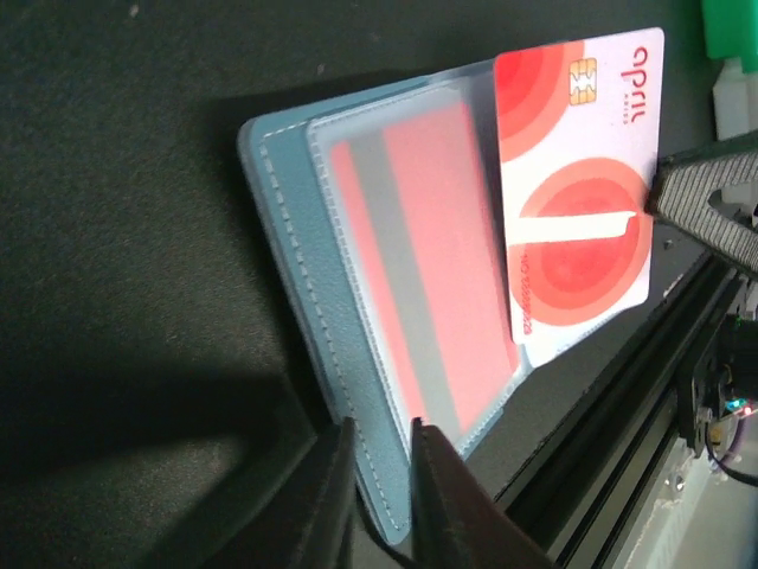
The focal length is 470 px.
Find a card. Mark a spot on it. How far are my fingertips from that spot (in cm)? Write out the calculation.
Where the fingertips would meet: pixel (383, 448), depth ≈ 9.6 cm
Card: pixel (577, 101), depth ≈ 12.7 cm
Forward = object depth - fingertip depth = 12.7 - 9.6 = 3.1 cm
Right of the fingertips ≈ 5.4 cm
Down from the fingertips ≈ -8.4 cm
Distance = √(forward² + right² + down²) = √(3.1² + 5.4² + (-8.4)²) = 10.5 cm
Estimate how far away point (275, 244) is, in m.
0.087
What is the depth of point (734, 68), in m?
0.329
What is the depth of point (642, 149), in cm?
13.8
